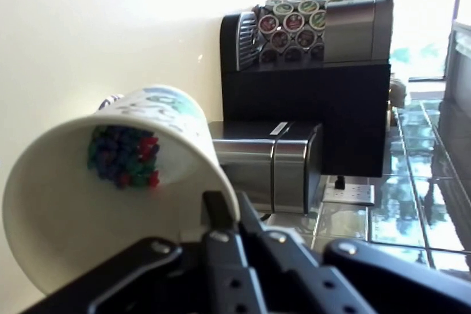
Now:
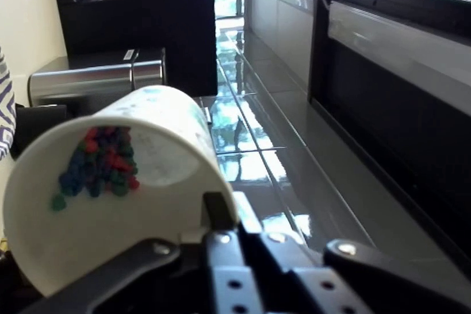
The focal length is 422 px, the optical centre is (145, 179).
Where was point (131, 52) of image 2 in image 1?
[283, 125]
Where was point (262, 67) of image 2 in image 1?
[459, 146]
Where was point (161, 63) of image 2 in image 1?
[308, 143]
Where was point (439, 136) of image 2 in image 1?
out of view
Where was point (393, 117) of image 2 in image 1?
out of view
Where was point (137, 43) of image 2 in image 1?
[299, 115]
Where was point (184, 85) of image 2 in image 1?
[342, 165]
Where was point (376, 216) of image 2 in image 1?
out of view
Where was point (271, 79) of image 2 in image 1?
[468, 163]
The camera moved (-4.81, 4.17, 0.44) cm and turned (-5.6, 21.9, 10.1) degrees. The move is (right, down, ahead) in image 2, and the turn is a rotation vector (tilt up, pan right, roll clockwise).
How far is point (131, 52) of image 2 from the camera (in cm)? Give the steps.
Same point in image 1: (283, 125)
Lens distortion: small
Without the rotation = (283, 125) rotated by (5.6, -21.9, -10.1) degrees = (104, 77)
Shift in x = 104 − 131 = -27 px
Pixels from centre = 104 − 145 = -41 px
Depth = (focal length × move right − pixels from centre × move ahead) / shift = (422 × (-4.81) − (-41) × 0.44) / (-27) = (-2029.82 − (-18.04)) / (-27) = -2011.78 / (-27) = 74.5 cm
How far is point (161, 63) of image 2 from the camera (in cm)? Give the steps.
Same point in image 1: (308, 143)
Lens distortion: small
Without the rotation = (308, 143) rotated by (5.6, -21.9, -10.1) degrees = (129, 91)
Shift in x = 129 − 161 = -32 px
Pixels from centre = 129 − 145 = -16 px
Depth = (focal length × move right − pixels from centre × move ahead) / shift = (422 × (-4.81) − (-16) × 0.44) / (-32) = (-2029.82 − (-7.04)) / (-32) = -2022.78 / (-32) = 63.2 cm
